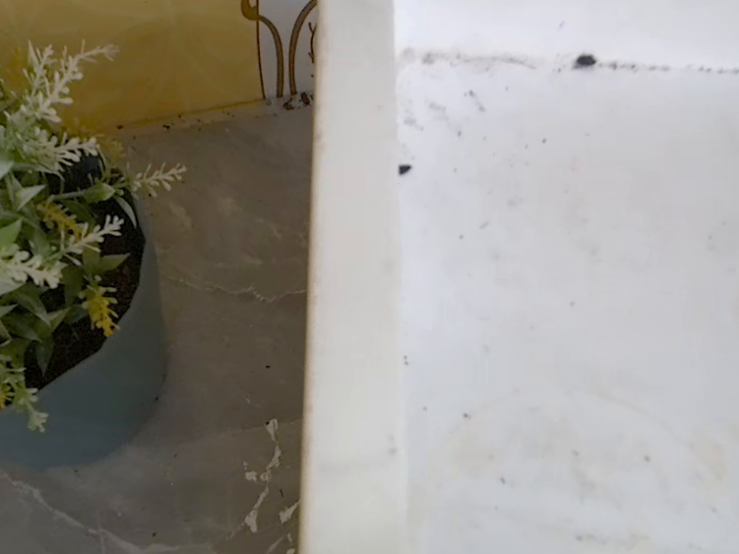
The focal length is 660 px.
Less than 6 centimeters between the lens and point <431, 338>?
nope
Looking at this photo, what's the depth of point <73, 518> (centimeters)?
32.0 centimeters
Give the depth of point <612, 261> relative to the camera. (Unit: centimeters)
14.6 centimeters
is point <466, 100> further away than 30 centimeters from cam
nope
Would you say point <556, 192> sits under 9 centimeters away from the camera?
nope
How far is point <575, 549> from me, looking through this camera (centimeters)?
11.5 centimeters
